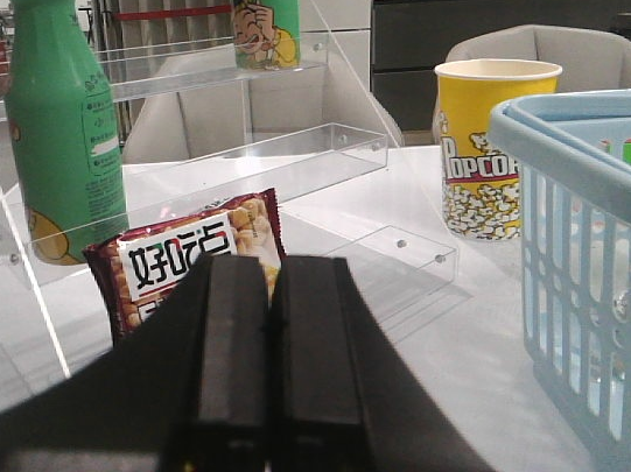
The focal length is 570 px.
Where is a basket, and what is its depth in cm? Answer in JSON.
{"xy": [568, 140], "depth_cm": 29.6}
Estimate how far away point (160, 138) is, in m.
1.024
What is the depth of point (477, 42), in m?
1.117
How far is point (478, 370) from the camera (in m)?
0.411
